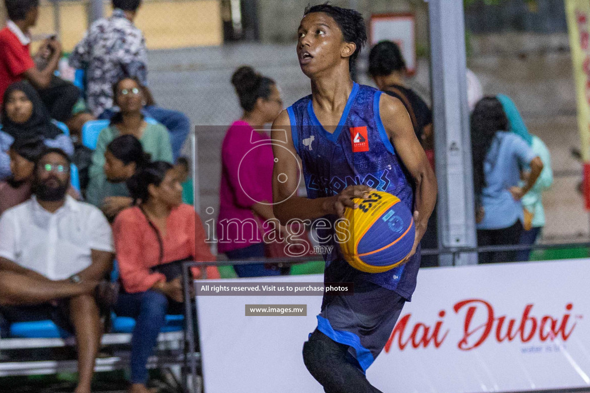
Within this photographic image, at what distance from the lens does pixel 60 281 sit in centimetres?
1629

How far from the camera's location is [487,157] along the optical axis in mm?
19443

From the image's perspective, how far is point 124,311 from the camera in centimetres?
1679

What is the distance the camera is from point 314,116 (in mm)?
9591

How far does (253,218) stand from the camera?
1689 cm

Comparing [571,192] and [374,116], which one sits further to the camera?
[571,192]

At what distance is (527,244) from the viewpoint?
19.2 meters

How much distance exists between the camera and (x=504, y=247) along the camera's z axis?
16387 mm

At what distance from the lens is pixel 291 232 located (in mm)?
15827

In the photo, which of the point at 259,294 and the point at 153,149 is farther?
the point at 153,149

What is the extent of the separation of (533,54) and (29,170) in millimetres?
19952

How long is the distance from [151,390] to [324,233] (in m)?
4.41

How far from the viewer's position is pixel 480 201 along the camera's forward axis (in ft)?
63.9

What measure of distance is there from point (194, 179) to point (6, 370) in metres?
2.70

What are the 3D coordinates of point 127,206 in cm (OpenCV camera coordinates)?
(-137, 8, 1838)

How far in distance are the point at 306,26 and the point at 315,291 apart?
608cm

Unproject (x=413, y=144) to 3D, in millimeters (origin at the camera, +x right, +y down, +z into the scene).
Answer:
(503, -220, 9469)

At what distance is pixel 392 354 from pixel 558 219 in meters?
19.7

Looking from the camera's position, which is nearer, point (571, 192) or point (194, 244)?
point (194, 244)

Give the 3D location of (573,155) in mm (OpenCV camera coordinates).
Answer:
(4244, -627, 34175)

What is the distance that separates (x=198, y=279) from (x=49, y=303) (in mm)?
1283

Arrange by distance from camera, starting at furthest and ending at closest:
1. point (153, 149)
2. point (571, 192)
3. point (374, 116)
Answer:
point (571, 192)
point (153, 149)
point (374, 116)

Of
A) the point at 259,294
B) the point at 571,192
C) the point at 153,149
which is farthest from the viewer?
the point at 571,192
